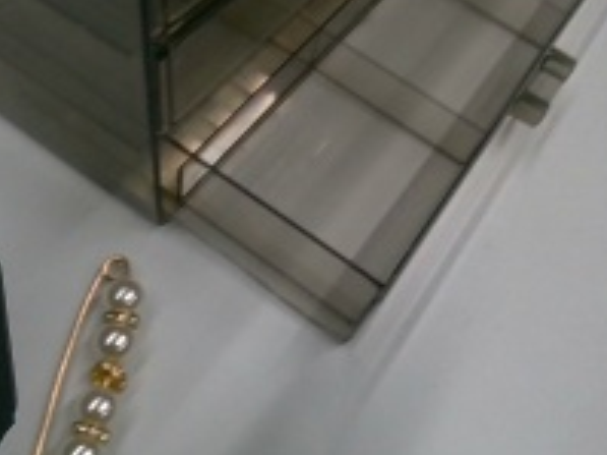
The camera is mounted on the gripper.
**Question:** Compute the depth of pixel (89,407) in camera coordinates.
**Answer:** Pixel (89,407) sits about 16.2 centimetres away.

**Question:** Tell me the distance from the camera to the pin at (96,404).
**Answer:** Maybe 16.3 centimetres.

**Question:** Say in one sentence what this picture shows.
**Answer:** A see-through smoky grey organizer with an open drawer sits on a pale surface near a gold pin decorated with pearl-like beads.

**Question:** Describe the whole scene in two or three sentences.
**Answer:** A translucent grey plastic organizer stands on a plain, light-coloured surface with a drawer pulled open, and the drawer looks empty. At the lower left lies a gold-coloured pin strung with shiny pearl-like beads and gold beads, partly cut off by the bottom of the picture. A dark shape shows at the left edge.

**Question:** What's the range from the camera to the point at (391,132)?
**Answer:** 23.1 centimetres, roughly.

